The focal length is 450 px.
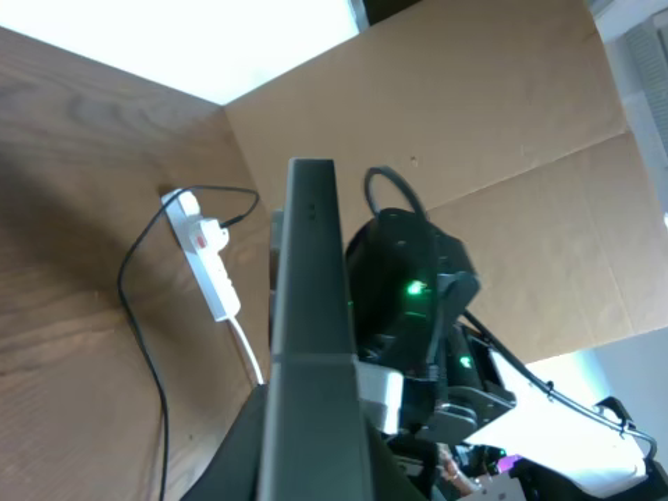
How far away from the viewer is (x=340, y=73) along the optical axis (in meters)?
0.972

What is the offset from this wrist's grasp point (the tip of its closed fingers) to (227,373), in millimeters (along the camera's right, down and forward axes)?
(-153, 148, 566)

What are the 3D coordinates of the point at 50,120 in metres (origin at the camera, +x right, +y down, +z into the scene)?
(-0.324, -0.149, 0.503)

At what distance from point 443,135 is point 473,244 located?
0.779 ft

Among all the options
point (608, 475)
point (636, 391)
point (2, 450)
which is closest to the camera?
point (2, 450)

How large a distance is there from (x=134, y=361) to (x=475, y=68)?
0.816 meters

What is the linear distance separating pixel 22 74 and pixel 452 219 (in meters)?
0.782

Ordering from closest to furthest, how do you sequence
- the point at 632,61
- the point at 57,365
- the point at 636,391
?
the point at 57,365 < the point at 632,61 < the point at 636,391

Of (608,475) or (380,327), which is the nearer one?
(380,327)

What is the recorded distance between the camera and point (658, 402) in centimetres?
331.3

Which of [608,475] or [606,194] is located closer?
[608,475]

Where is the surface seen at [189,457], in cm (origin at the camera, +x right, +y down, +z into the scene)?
(-16.8, 24.1, 51.8)

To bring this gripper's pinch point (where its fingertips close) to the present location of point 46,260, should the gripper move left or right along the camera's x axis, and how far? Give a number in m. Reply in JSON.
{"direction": "left", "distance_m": 0.274}

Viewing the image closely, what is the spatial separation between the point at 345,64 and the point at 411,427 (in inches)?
33.39

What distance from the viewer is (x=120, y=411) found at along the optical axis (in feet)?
1.456

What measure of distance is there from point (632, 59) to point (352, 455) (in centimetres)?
368.0

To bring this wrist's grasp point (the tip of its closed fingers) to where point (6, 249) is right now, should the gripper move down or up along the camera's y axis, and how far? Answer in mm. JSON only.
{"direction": "up", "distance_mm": 34}

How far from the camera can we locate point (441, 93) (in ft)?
3.058

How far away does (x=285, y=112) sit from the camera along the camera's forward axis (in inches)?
39.97

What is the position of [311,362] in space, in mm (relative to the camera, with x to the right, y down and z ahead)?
(-4, 19, 77)

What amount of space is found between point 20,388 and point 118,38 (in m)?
0.488

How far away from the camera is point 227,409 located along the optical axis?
0.627 m

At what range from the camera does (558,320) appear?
0.971 meters

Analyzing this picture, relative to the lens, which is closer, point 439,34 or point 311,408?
point 311,408

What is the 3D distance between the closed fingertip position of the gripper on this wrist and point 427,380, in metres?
0.206

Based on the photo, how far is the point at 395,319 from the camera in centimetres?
25.0

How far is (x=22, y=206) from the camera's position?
42.2 centimetres
